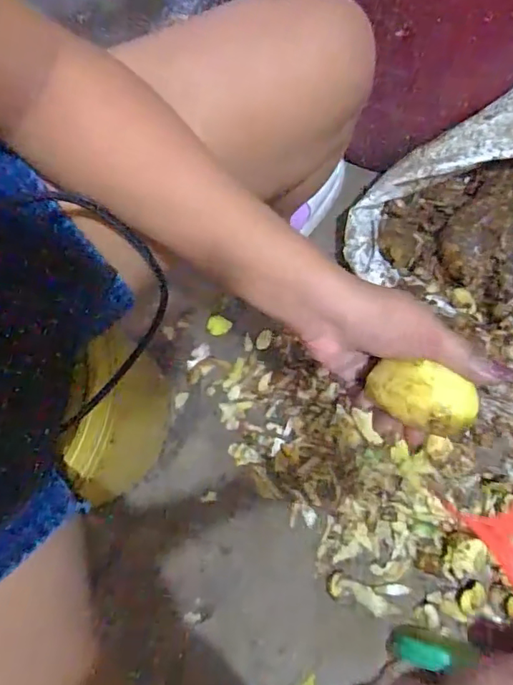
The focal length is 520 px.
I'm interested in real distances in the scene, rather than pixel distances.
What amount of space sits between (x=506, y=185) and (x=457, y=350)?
54.7 centimetres

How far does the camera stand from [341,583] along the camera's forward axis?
0.690 metres

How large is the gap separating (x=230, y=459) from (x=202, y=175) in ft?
1.662

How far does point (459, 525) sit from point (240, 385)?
13.50 inches

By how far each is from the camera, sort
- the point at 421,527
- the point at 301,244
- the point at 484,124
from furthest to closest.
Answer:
the point at 421,527
the point at 484,124
the point at 301,244

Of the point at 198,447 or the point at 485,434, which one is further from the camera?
the point at 198,447

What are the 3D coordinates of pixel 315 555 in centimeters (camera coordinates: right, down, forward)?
(8.0, 27.4, 70.0)

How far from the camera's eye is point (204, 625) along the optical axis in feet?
2.268

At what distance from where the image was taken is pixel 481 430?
641 millimetres

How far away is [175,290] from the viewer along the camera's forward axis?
782 mm

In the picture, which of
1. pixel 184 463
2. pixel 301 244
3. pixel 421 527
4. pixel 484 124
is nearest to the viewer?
pixel 301 244

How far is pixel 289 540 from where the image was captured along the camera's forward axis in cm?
70.8

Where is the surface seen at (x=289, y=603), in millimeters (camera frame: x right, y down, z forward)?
(46, 327, 691)

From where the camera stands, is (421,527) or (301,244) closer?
(301,244)

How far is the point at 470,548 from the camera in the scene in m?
0.640

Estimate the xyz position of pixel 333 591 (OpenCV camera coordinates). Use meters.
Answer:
(0.102, 0.314, 0.688)

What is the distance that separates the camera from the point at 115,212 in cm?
31.0

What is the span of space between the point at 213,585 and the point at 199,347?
1.022 ft

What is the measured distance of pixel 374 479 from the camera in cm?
69.1

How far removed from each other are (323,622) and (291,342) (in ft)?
1.172

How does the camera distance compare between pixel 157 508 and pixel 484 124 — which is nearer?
pixel 484 124

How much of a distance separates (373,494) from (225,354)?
0.919 feet

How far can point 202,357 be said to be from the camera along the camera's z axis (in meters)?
0.768
